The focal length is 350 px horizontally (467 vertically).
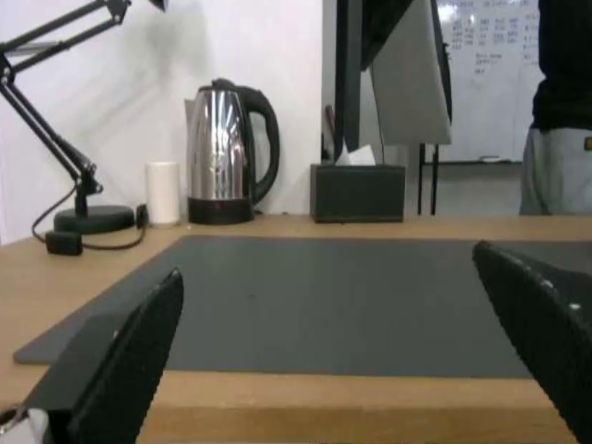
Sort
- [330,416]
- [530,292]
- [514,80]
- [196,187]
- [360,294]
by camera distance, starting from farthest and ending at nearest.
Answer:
1. [514,80]
2. [196,187]
3. [360,294]
4. [330,416]
5. [530,292]

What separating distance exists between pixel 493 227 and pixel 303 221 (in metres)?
0.408

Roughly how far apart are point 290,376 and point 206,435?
0.060m

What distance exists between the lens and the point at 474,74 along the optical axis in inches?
102.57

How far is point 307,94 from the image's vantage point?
0.856m

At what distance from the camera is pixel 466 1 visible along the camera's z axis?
8.342 ft

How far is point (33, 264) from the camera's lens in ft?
1.603

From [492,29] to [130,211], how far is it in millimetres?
2718

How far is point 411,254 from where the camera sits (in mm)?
541

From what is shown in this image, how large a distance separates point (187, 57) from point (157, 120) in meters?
0.137

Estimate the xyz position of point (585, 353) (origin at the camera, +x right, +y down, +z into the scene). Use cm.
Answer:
(6.3, 2.1, 7.6)

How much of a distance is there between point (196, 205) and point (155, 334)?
68.2 centimetres

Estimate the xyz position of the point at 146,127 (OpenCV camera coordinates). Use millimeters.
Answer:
(-370, -175, 884)

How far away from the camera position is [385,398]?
0.711ft

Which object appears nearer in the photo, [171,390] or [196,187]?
[171,390]

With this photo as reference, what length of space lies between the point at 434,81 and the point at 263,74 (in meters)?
1.162

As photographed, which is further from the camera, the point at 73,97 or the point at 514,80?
the point at 514,80

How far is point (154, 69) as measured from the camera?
0.863m

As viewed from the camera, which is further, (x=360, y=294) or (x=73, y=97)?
(x=73, y=97)

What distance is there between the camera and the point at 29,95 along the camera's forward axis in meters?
0.883

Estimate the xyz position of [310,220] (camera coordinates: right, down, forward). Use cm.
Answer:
(3.2, -0.1, 80.3)

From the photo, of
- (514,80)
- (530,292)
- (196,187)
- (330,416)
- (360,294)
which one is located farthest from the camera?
(514,80)

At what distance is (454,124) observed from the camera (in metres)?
2.675
